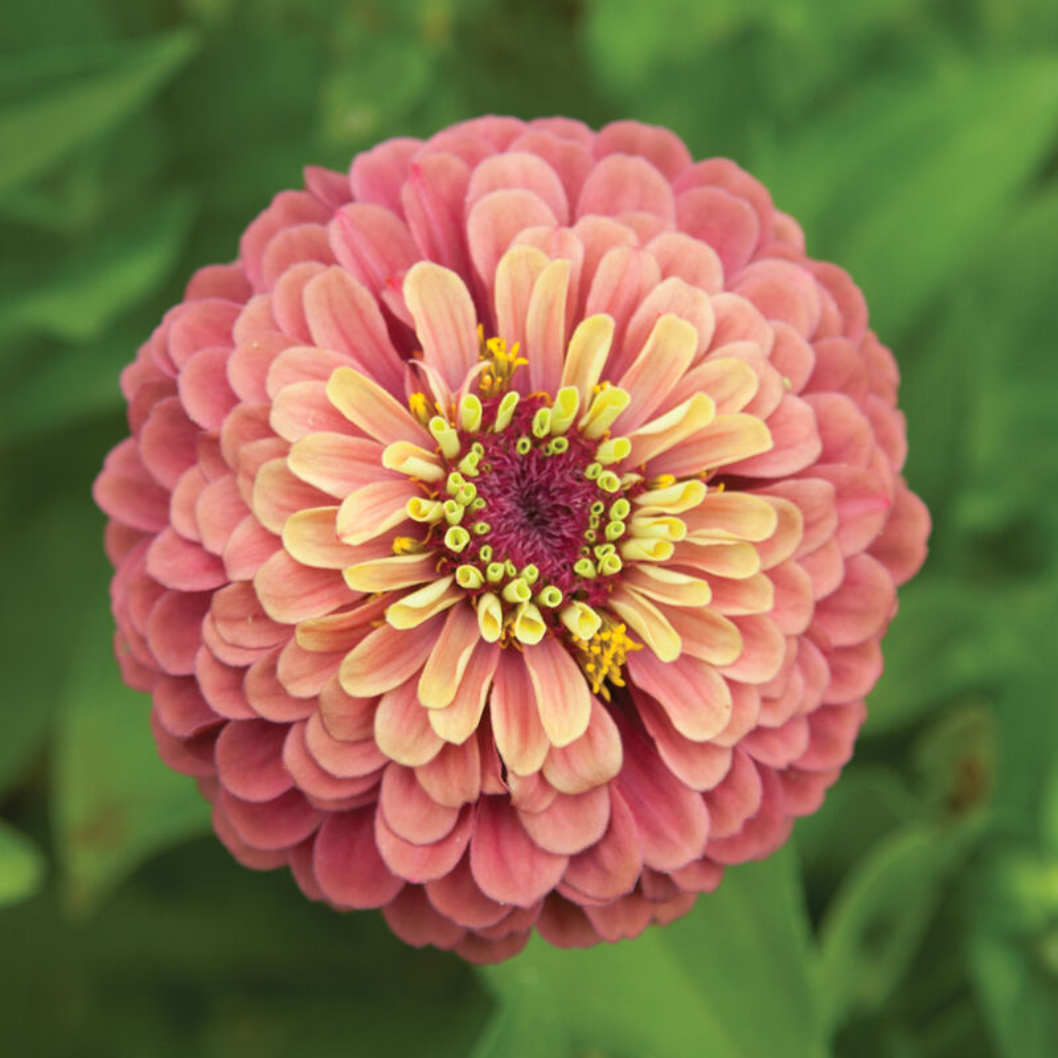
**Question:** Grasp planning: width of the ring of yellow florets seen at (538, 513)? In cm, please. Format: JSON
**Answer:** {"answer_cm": 3.3}

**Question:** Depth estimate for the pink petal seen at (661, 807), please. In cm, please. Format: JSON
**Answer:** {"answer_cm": 18.7}

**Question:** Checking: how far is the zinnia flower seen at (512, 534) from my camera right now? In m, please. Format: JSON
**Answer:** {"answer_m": 0.193}

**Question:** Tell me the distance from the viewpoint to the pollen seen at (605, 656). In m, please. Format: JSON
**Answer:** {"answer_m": 0.187}

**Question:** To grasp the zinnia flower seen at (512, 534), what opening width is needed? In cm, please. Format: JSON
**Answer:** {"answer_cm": 8.5}

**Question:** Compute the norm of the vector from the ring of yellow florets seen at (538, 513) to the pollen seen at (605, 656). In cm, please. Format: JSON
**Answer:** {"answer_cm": 1.8}

